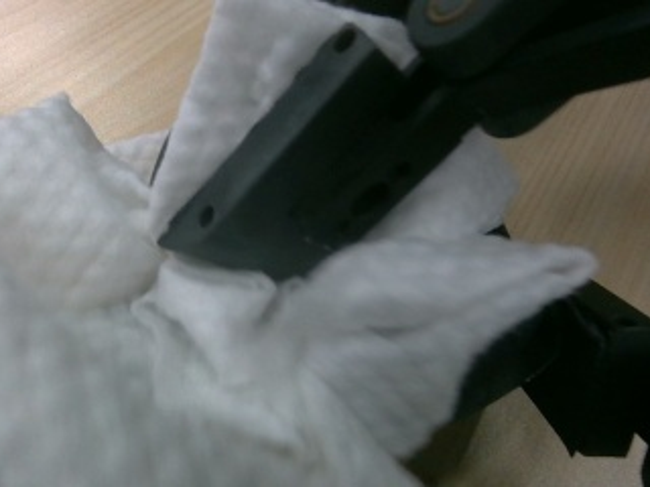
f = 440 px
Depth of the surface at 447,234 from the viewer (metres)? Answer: 0.062
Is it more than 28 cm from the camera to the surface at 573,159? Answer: no
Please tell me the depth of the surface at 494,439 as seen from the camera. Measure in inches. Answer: 3.8
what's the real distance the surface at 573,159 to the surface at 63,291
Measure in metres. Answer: 0.141
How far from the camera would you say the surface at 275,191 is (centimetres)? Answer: 5.4
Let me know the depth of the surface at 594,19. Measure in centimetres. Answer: 3.9
